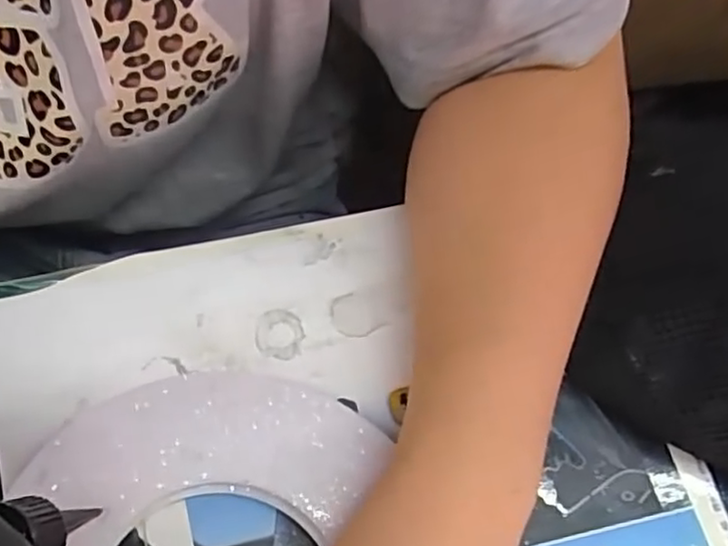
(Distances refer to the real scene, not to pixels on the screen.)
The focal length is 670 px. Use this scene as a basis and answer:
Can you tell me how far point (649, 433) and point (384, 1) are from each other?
22.3 cm

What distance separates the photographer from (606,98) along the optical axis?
32.3 cm

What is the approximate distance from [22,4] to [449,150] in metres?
0.186

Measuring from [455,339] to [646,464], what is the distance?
0.124 m

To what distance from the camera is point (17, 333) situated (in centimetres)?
29.8

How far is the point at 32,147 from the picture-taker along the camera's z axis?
0.290 metres

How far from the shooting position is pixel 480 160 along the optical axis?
0.310m

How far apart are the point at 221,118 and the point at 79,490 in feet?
0.695

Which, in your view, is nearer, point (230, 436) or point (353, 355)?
point (230, 436)

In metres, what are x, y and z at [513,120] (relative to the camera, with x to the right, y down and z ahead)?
(0.062, -0.063, 0.311)

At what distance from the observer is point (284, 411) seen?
0.279 m

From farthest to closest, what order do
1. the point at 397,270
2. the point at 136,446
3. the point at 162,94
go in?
the point at 397,270 → the point at 162,94 → the point at 136,446

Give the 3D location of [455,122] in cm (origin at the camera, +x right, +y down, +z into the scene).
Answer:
(3.9, -6.5, 32.4)

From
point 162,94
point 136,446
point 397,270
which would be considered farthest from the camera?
point 397,270

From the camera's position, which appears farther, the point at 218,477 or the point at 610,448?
the point at 610,448

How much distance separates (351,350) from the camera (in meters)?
0.313

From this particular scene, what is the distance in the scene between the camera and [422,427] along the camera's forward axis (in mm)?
239

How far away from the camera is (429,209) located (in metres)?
0.315

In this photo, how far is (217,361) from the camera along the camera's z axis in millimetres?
303

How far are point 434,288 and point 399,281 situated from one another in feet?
0.169

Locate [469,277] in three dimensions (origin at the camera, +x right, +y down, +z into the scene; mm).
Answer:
(40, 3, 272)

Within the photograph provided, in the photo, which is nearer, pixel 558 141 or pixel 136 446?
pixel 136 446

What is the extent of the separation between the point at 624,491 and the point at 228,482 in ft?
0.575
